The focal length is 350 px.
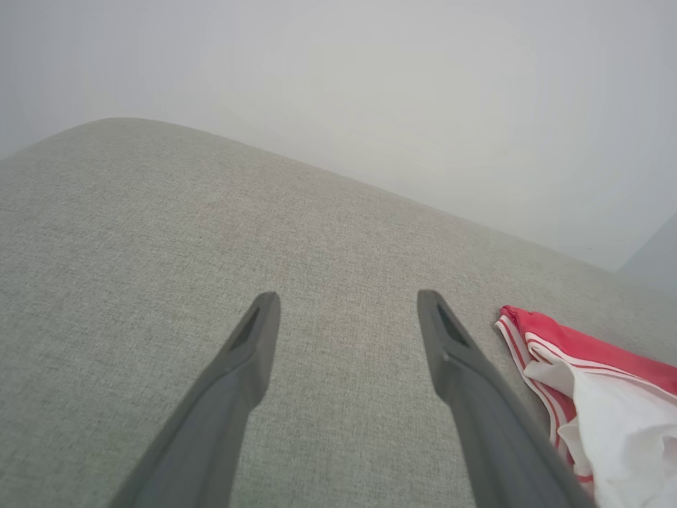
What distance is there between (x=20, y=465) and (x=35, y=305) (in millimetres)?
90

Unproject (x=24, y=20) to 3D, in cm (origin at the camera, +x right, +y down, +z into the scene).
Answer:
(-49.2, -36.6, 51.9)

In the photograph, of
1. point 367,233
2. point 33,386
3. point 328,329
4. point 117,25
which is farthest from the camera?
point 117,25

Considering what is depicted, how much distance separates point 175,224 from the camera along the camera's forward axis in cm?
27.4

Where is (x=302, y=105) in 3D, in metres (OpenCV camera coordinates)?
(-0.061, -0.253, 0.585)

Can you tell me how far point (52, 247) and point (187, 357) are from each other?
12.9 cm

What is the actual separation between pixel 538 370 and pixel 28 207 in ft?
1.262

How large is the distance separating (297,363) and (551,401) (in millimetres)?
166

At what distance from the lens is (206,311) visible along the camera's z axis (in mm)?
224

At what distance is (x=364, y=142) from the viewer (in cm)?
62.0

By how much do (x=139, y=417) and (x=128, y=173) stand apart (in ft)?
0.745

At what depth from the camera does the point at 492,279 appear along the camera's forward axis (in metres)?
0.308

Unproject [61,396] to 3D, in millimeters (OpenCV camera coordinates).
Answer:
(-136, 70, 172)

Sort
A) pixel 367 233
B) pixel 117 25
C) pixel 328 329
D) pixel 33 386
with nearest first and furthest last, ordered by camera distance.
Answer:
pixel 33 386 < pixel 328 329 < pixel 367 233 < pixel 117 25

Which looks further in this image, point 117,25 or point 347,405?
point 117,25

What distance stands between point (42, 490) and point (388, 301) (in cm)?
21.0

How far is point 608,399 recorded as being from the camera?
0.205 metres

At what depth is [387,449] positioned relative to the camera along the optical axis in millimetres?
192

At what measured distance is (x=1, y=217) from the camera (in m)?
0.247

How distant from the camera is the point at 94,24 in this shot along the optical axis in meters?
0.521

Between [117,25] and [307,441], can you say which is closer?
[307,441]

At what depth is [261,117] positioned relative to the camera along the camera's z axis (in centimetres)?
60.0

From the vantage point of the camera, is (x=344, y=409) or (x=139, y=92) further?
(x=139, y=92)
